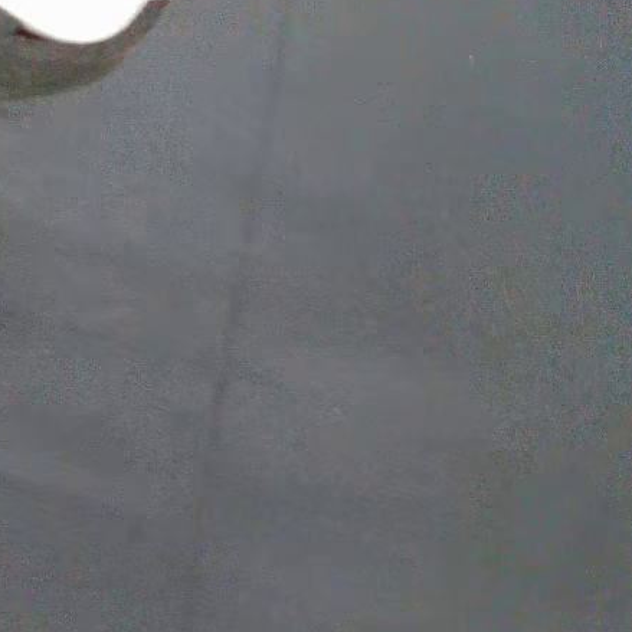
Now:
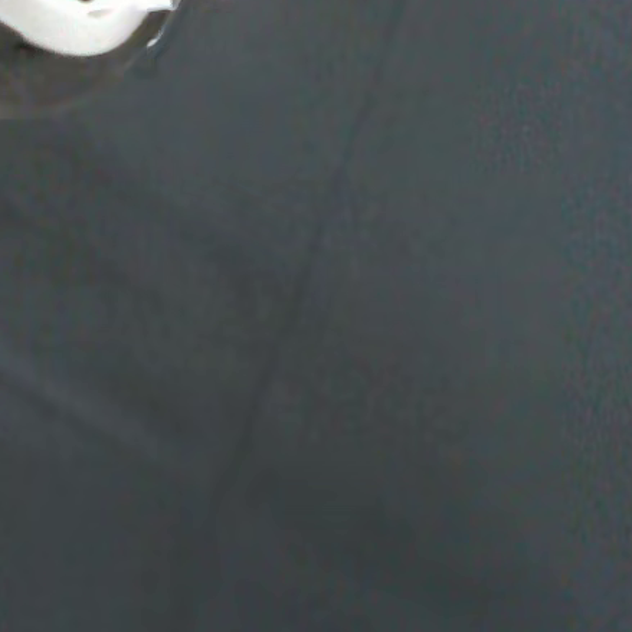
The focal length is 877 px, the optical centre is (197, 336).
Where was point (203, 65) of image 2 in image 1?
[80, 91]
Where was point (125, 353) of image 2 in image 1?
[51, 393]
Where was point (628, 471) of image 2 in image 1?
out of view
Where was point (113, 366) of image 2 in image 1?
[39, 410]
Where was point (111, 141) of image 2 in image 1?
out of view
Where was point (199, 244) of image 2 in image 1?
[113, 262]
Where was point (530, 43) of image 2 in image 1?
out of view
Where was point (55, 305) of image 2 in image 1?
out of view
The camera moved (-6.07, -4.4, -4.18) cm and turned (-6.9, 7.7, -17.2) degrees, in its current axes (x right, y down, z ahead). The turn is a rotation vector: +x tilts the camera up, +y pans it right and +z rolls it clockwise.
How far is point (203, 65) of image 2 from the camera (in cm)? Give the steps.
In image 1: (80, 91)
Lens distortion: small
Corrected for the turn = (80, 91) rotated by (6.9, -7.7, 17.2) degrees = (51, -77)
Disparity in x = 51 - 203 = -152 px
Pixels from centre = 51 - 197 = -146 px
Depth = (focal length * move right - pixels from centre * move ahead) / disparity = (877 * (-6.07) - (-146) * (-4.18)) / (-152) = (-5323.39 - 610.28) / (-152) = -5933.67 / (-152) = 39.0 cm
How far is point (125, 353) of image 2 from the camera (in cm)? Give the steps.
In image 1: (51, 393)
Lens distortion: small
Corrected for the turn = (51, 393) rotated by (6.9, -7.7, 17.2) degrees = (-67, 223)
Disparity in x = -67 - 125 = -192 px
Pixels from centre = -67 - 197 = -264 px
Depth = (focal length * move right - pixels from centre * move ahead) / disparity = (877 * (-6.07) - (-264) * (-4.18)) / (-192) = (-5323.39 - 1103.52) / (-192) = -6426.91 / (-192) = 33.5 cm
